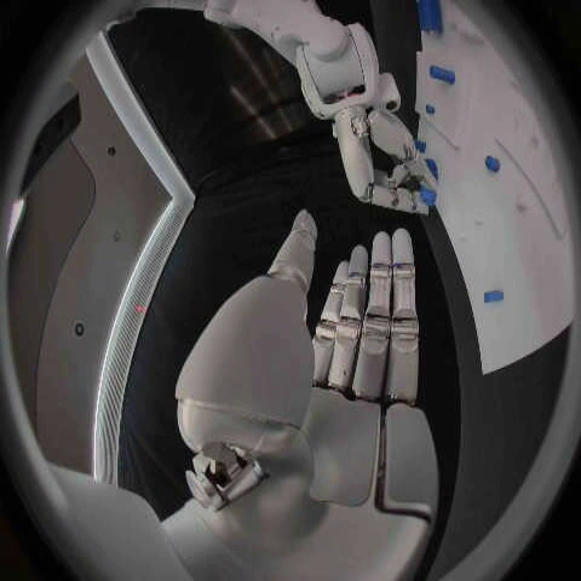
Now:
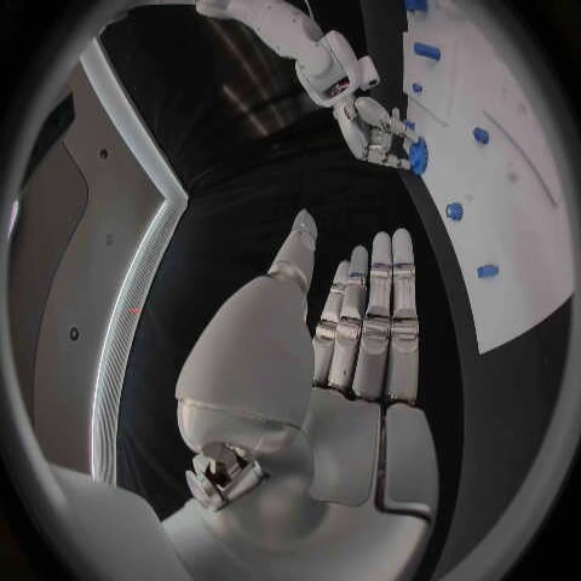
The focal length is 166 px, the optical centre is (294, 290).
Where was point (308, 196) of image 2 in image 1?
[314, 202]
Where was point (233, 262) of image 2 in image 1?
[239, 264]
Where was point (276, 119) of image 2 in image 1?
[284, 122]
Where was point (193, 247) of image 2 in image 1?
[199, 247]
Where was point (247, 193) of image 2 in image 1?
[254, 195]
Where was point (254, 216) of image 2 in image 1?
[261, 219]
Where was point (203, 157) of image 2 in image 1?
[211, 158]
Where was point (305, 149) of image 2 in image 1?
[312, 153]
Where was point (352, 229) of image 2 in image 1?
[358, 236]
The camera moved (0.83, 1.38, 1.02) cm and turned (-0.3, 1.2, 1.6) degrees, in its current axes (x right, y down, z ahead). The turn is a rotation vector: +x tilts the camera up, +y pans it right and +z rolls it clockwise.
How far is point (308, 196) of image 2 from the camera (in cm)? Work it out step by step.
Match in image 1: (314, 202)
Lens distortion: too large to triangulate
Estimated depth ≈ 91.6 cm
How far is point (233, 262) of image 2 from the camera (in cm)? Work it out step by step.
Match in image 1: (239, 264)
Lens distortion: small
With the camera's turn undone = (239, 264) rotated by (0.3, -1.2, -1.6) degrees = (234, 265)
Parallax in y = 265 − 262 = 3 px, too small to triangulate
Estimated depth ≈ 87.9 cm
